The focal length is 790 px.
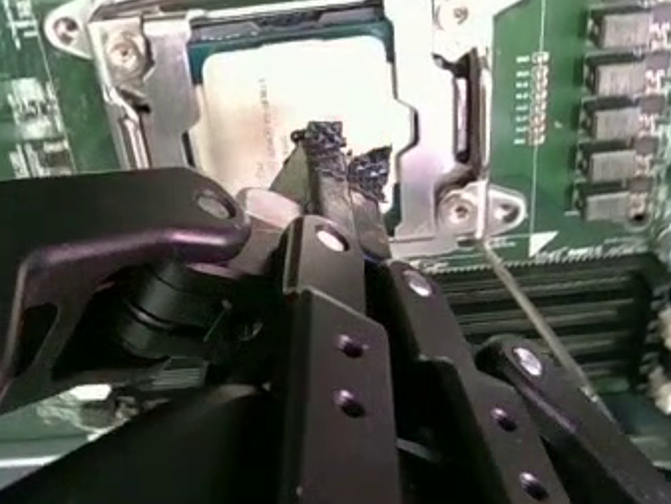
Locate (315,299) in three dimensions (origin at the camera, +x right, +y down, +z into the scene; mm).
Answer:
(-3, 6, 99)

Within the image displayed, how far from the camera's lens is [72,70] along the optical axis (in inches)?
6.64

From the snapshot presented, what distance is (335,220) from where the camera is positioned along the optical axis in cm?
13.7

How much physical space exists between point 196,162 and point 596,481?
0.350ft

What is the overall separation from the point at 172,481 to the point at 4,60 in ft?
0.418

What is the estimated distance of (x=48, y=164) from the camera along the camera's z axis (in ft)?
0.591

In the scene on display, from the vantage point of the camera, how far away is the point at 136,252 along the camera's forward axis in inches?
3.84

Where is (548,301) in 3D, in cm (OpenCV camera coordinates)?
(5.4, 1.3, 20.8)

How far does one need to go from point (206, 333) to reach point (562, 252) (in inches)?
4.61

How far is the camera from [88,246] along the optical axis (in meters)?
0.090

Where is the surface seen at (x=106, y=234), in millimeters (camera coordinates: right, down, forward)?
(-28, -2, 94)

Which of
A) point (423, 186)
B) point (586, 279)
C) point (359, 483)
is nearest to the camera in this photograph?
point (359, 483)

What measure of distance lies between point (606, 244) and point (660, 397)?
0.042m

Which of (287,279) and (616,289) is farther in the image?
(616,289)

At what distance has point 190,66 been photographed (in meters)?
0.163

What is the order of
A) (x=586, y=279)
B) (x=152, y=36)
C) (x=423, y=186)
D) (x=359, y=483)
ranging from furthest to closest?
(x=586, y=279)
(x=423, y=186)
(x=152, y=36)
(x=359, y=483)

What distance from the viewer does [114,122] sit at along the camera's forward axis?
17.0 cm

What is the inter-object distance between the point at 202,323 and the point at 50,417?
0.444 ft

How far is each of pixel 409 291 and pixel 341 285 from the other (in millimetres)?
17

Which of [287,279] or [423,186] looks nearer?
[287,279]

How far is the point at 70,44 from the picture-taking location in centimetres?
16.5

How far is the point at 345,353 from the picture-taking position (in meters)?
0.095

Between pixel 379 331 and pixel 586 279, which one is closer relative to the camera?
pixel 379 331
